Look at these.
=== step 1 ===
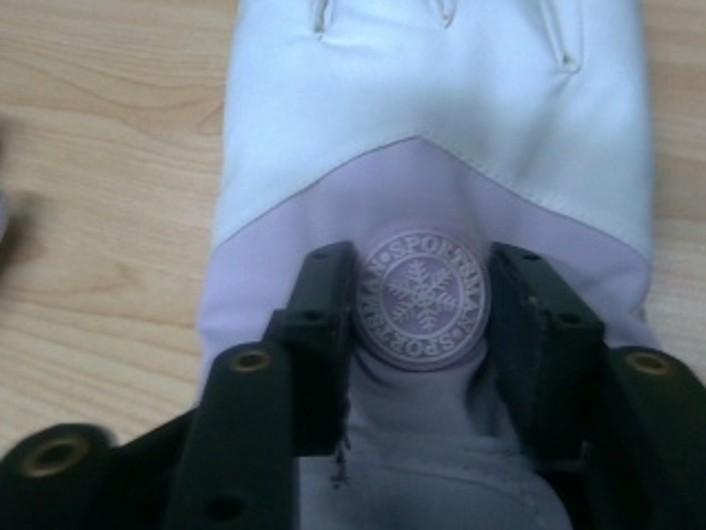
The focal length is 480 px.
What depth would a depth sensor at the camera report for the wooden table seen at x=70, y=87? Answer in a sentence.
The camera is separated from the wooden table seen at x=70, y=87 by 179 mm.
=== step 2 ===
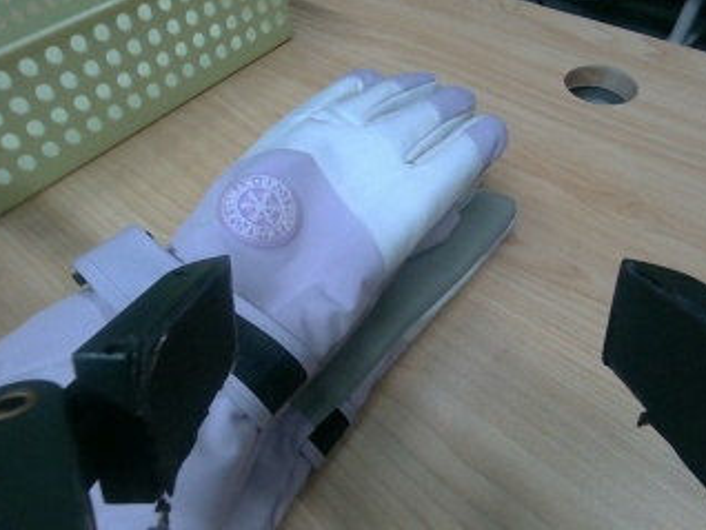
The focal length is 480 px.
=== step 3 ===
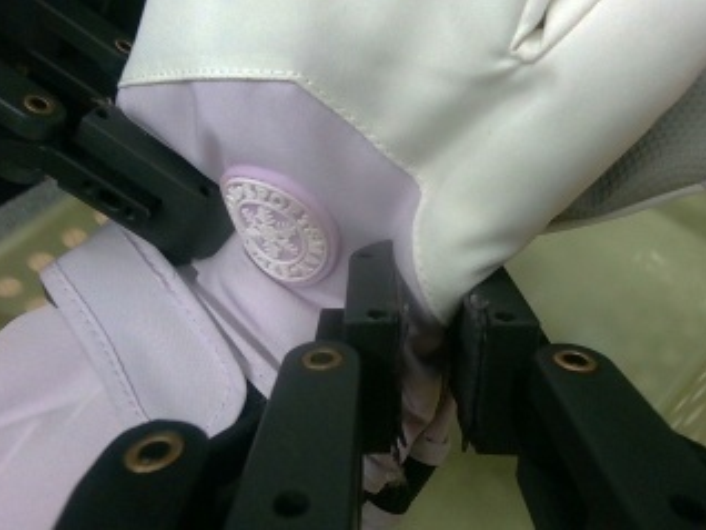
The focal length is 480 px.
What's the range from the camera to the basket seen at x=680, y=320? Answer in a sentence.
The depth of the basket seen at x=680, y=320 is 200 mm.
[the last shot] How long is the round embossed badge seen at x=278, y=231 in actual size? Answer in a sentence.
The physical length of the round embossed badge seen at x=278, y=231 comes to roughly 27 mm.
